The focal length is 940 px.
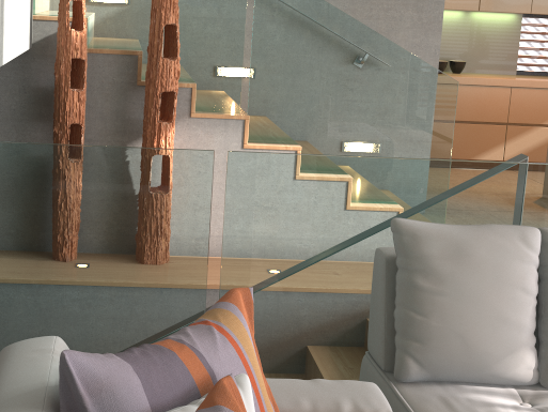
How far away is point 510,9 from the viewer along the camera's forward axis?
372 inches

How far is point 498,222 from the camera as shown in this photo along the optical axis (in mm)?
3725

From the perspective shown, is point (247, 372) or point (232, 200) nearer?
point (247, 372)

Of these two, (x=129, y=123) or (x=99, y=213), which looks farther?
(x=129, y=123)

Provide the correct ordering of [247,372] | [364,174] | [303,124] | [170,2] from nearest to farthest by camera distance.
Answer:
[247,372]
[364,174]
[170,2]
[303,124]

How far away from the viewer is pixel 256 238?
3.59 m

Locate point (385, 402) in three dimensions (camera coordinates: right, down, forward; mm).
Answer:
(271, 484, 2400)

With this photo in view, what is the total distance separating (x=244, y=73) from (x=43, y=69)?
1.94 m

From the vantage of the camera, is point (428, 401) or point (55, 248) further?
point (55, 248)

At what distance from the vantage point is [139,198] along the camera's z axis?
3.48 m

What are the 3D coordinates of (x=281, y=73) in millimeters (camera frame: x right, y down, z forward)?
(43, -788, 5605)

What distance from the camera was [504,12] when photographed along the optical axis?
9.47 meters

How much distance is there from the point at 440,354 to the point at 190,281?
104 cm

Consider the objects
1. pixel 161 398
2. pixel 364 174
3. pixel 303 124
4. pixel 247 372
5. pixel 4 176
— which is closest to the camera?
pixel 161 398

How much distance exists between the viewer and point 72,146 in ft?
11.2

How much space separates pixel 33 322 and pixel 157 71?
208cm

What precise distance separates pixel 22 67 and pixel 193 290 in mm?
2305

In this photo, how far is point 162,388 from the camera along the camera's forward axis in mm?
1880

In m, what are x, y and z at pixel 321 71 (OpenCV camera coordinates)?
(0.28, -0.80, 5.64)

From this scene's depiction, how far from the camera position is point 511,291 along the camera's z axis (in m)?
3.01

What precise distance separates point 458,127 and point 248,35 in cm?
326

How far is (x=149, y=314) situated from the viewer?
359 cm

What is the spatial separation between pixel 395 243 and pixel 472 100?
6.62 m
